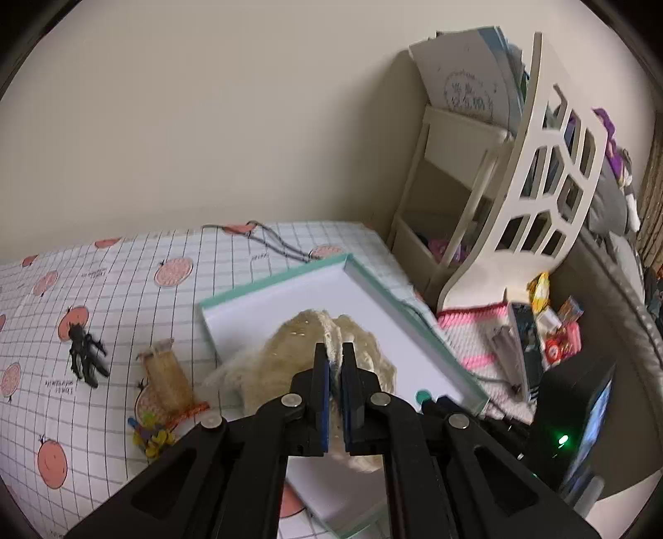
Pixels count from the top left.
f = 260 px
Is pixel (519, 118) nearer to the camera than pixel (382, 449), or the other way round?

Pixel (382, 449) is in front.

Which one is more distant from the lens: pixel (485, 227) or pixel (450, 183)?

It would be pixel (450, 183).

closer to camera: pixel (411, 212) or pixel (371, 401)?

Closer: pixel (371, 401)

